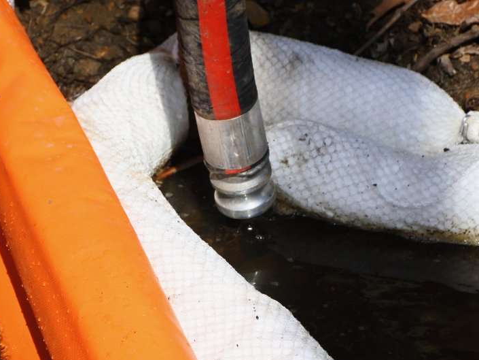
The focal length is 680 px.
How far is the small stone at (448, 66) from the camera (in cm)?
244.1
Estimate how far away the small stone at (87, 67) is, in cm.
260.2
